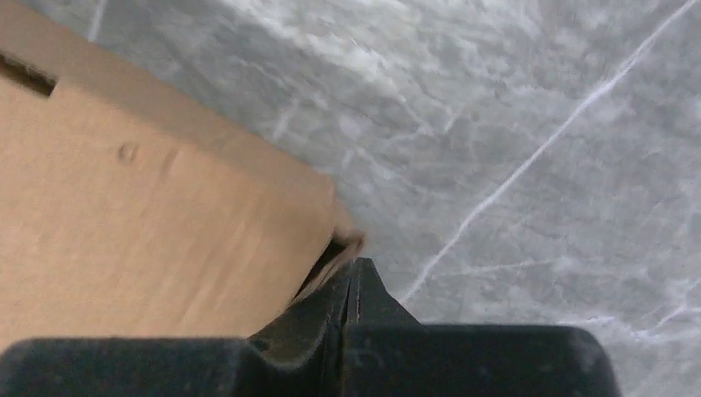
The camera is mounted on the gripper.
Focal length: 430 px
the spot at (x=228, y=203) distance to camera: 14.4 centimeters
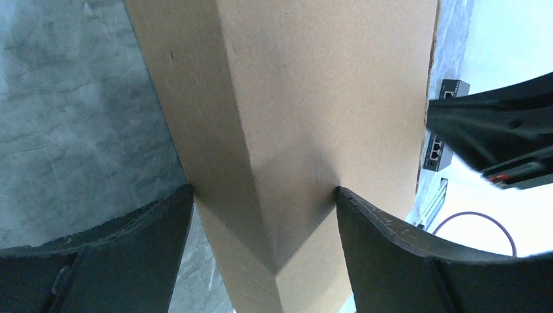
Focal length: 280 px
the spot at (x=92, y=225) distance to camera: 12.2 centimeters
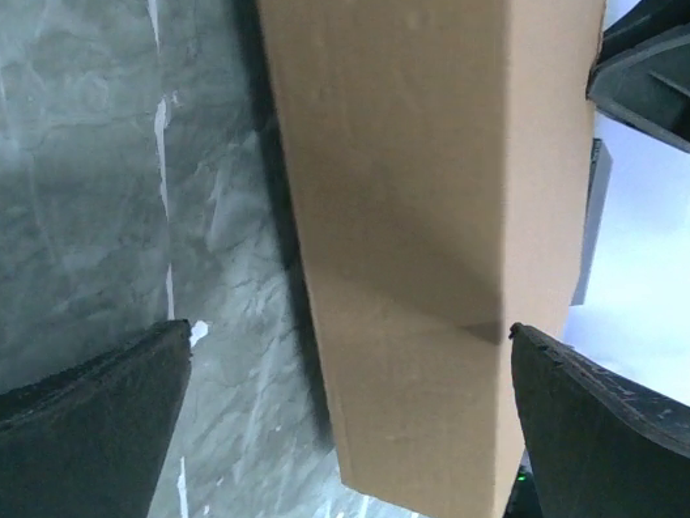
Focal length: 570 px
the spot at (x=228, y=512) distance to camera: 18.7 centimeters
